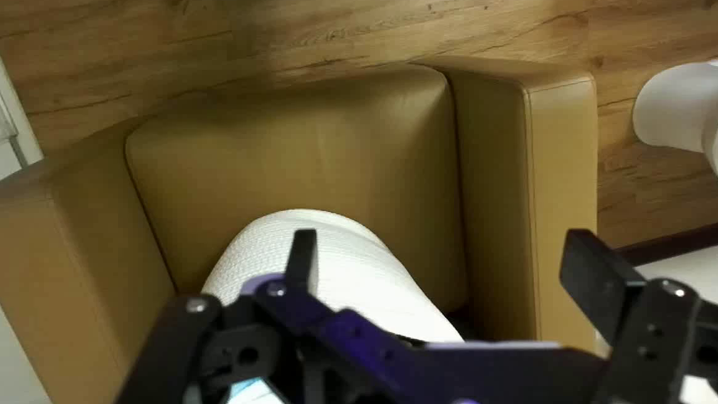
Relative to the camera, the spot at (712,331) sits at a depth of 11.2 cm.
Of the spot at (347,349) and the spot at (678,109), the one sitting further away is the spot at (678,109).
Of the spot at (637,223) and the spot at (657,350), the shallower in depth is the spot at (657,350).
